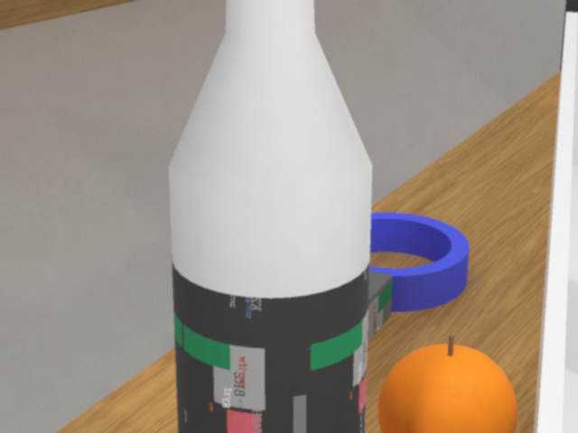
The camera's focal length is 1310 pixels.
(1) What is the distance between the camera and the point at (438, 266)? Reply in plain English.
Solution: 0.790 m.
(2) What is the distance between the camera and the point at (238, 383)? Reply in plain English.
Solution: 0.485 m.
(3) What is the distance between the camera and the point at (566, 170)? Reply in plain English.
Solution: 0.671 m.
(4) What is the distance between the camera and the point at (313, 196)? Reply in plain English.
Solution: 0.459 m.
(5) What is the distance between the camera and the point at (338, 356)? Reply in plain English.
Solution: 0.490 m.
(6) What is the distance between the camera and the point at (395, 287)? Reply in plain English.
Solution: 0.780 m.
